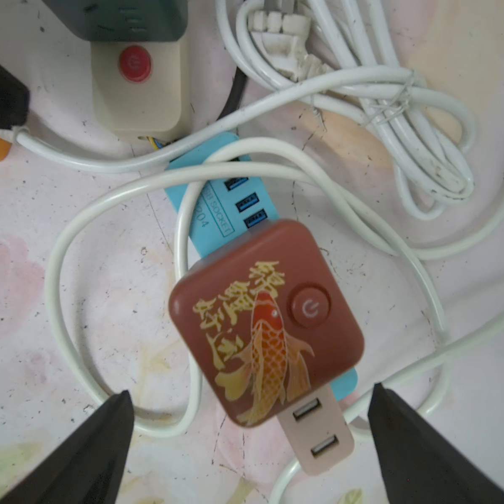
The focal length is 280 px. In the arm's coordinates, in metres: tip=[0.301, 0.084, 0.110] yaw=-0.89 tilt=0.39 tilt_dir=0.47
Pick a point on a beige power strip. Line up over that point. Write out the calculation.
Beige power strip: pixel (141, 91)
Going straight down, the gripper lands at: (249, 399)
Offset right in the picture ≈ -0.053 m
Offset up in the picture ≈ 0.121 m
Picture right, in the arm's axes = (cos(yaw), sin(yaw)) = (cos(-0.89), sin(-0.89)) = (0.629, -0.777)
Picture up, in the arm's axes = (-sin(yaw), cos(yaw)) = (0.777, 0.629)
Move = offset right × picture right + offset up × picture up = -0.053 × (0.629, -0.777) + 0.121 × (0.777, 0.629) = (0.061, 0.117) m
Target = tip + move = (0.301, 0.084) + (0.061, 0.117) = (0.362, 0.201) m
Length of the move = √(0.061² + 0.117²) = 0.132 m
Lined up already (within 0.02 m)? 0.132 ≥ 0.02, so no
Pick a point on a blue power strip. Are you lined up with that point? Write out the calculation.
Blue power strip: pixel (234, 205)
Going straight down, the gripper lands at: (249, 399)
Offset right in the picture ≈ -0.003 m
Offset up in the picture ≈ 0.067 m
Picture right, in the arm's axes = (cos(yaw), sin(yaw)) = (cos(-0.89), sin(-0.89)) = (0.629, -0.777)
Picture up, in the arm's axes = (-sin(yaw), cos(yaw)) = (0.777, 0.629)
Move = offset right × picture right + offset up × picture up = -0.003 × (0.629, -0.777) + 0.067 × (0.777, 0.629) = (0.050, 0.044) m
Target = tip + move = (0.301, 0.084) + (0.050, 0.044) = (0.351, 0.128) m
Length of the move = √(0.050² + 0.044²) = 0.067 m
Lined up (within 0.02 m)? 0.067 ≥ 0.02, so no
